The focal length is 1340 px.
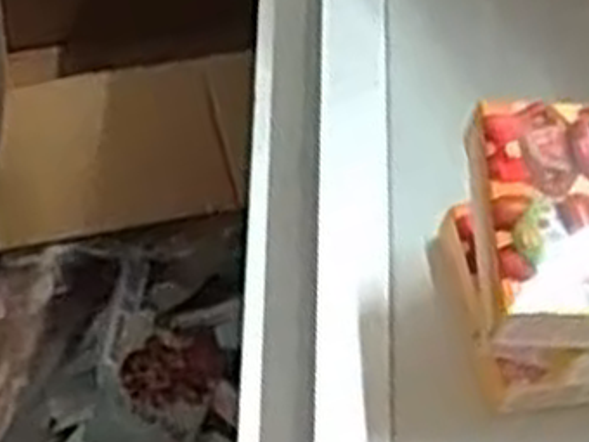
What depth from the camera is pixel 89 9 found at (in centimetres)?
123.9

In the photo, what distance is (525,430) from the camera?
1.384 ft

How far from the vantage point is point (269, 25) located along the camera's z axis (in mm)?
560

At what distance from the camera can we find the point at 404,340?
429 millimetres

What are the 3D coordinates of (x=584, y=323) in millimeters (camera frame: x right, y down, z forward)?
(75, 27, 354)

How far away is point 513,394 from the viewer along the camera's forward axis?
1.343 ft

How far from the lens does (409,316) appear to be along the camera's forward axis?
1.419 ft

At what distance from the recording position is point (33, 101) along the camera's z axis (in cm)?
92.9

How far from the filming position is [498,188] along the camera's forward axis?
359 millimetres

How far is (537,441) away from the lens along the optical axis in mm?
423
